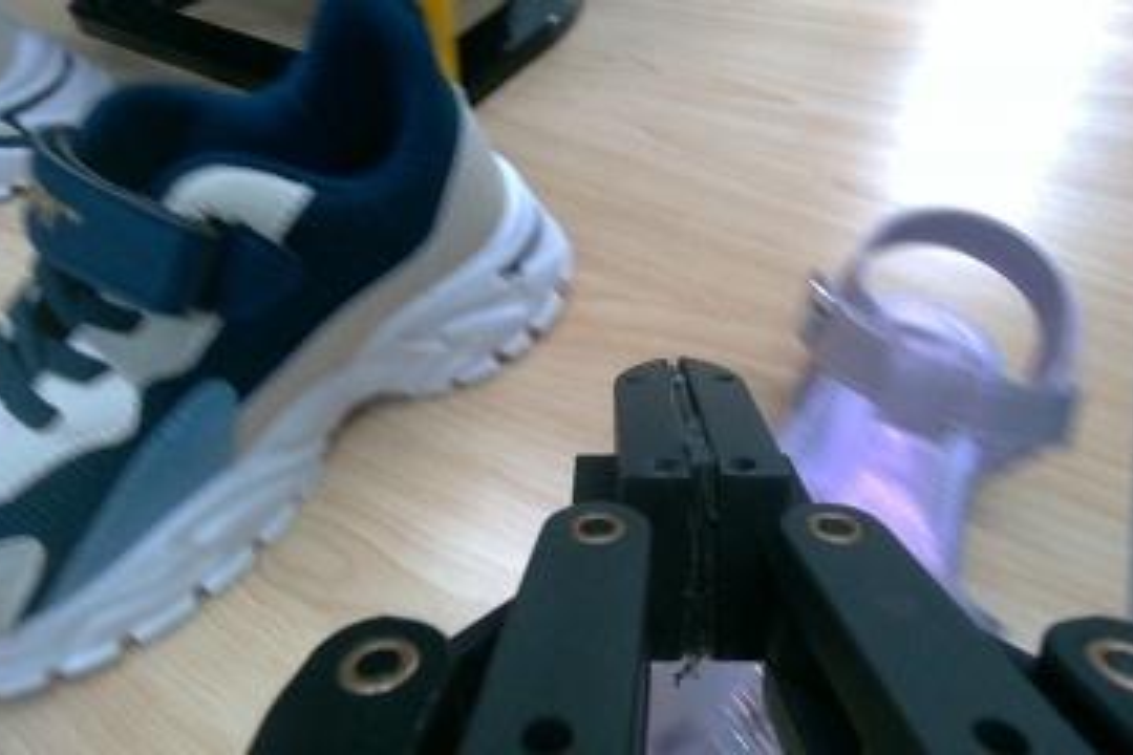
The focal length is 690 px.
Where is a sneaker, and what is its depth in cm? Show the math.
Location: (303, 259)
Endpoints: (38, 136), (287, 518)
Apparent size = √((287 - 38)² + (518 - 136)²) = 456 px
True size ≈ 11.0 cm
Depth = focal length · true size / apparent size = 690 · 11.0 / 456 = 16.6 cm
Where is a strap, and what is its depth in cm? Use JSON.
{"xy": [174, 262], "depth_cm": 14.0}
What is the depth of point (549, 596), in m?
0.06
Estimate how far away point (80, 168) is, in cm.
14.2
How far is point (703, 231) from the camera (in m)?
0.27
